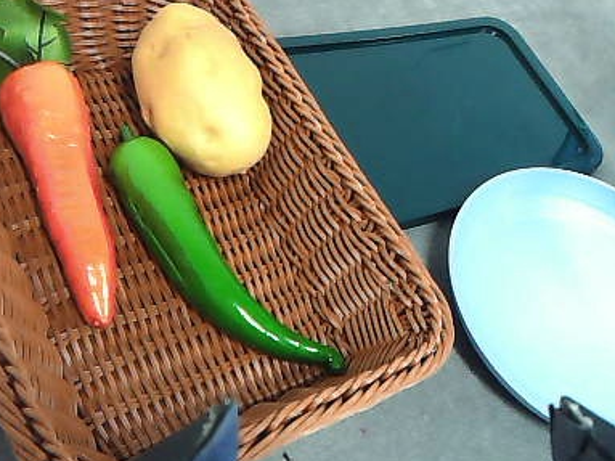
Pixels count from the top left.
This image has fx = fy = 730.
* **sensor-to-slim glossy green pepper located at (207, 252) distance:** 36cm.
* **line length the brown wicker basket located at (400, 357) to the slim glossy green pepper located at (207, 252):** 11cm.
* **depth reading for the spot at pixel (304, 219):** 40cm.
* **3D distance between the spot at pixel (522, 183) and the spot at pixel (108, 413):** 30cm.
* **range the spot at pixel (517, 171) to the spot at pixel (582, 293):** 9cm.
